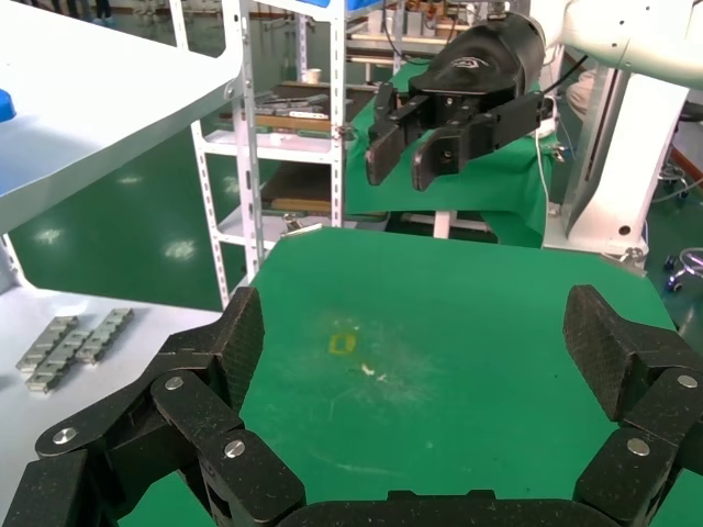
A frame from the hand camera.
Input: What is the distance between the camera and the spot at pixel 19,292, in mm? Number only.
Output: 842
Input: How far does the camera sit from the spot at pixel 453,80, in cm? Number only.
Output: 34.3
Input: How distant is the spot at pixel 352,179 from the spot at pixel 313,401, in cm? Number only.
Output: 101.4
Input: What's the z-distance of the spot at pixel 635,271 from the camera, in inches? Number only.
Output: 28.7
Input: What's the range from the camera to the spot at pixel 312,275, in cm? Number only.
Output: 70.4
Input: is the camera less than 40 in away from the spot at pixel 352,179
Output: Nope
